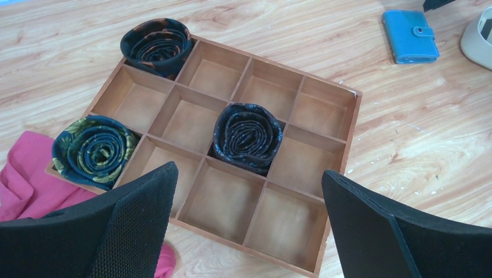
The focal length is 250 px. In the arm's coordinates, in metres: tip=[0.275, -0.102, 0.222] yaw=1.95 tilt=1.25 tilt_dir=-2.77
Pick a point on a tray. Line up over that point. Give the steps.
Tray: pixel (145, 99)
Going straight down, the gripper lands at: (247, 210)
Gap right in the image: about -0.161 m
Gap up in the image: about 0.162 m
Image right, in the arm's axes = (cos(yaw), sin(yaw)) = (cos(1.95), sin(1.95)) = (-0.370, 0.929)
Image up, in the arm's axes = (-sin(yaw), cos(yaw)) = (-0.929, -0.370)
Move = gap right * image right + gap up * image up = -0.161 * (-0.370, 0.929) + 0.162 * (-0.929, -0.370) = (-0.091, -0.210) m
Goal = tip + move = (0.275, -0.102) + (-0.091, -0.210) = (0.184, -0.312) m
Distance to move = sqrt((-0.091)^2 + (-0.210)^2) = 0.229 m
Lined up before moving (within 0.02 m)? 0.229 >= 0.02, so no
